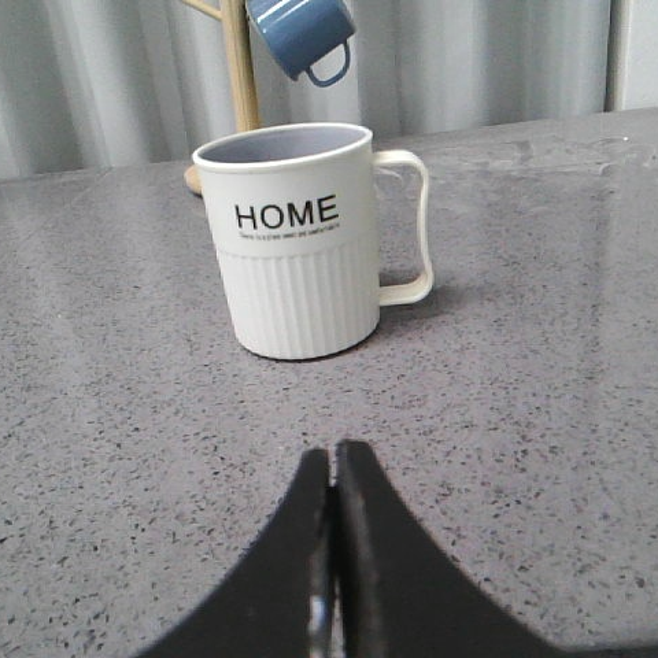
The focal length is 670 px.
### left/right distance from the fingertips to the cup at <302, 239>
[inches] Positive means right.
-0.6

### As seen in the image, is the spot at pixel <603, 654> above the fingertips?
no

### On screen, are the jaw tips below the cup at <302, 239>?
yes

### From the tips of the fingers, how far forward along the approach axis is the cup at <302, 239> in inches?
7.0

